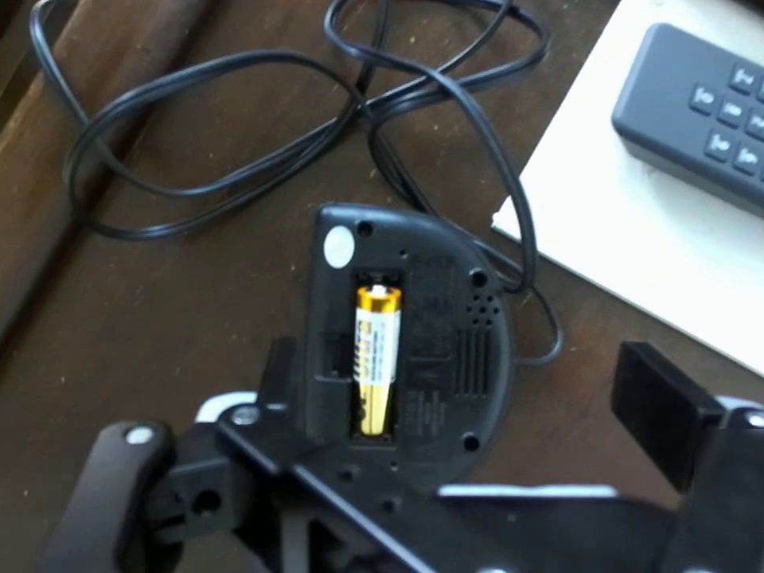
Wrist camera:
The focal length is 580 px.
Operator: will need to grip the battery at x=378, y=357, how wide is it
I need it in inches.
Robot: 0.5 in
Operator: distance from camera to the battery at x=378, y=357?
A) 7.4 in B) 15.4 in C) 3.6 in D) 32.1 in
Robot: A
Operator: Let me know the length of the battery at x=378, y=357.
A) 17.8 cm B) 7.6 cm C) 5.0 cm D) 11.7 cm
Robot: C
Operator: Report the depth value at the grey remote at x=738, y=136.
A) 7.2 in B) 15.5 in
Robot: A
